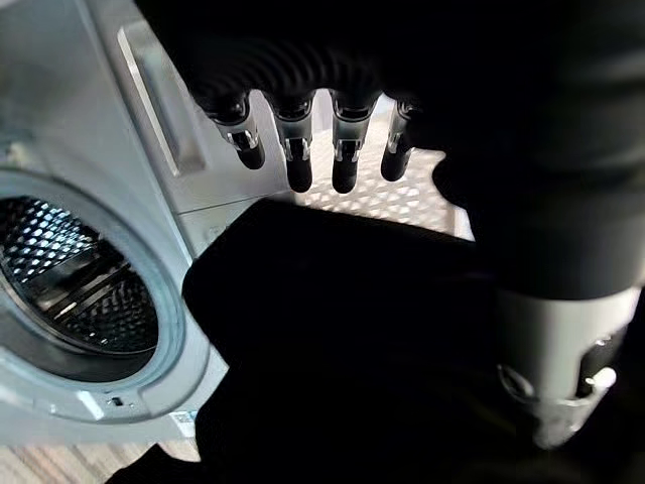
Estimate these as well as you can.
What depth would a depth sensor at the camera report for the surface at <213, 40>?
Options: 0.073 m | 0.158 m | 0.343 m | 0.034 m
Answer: 0.073 m
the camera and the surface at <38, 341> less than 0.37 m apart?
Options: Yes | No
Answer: No
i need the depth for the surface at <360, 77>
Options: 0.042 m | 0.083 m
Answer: 0.083 m
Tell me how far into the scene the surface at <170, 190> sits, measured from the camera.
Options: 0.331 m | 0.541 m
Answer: 0.331 m
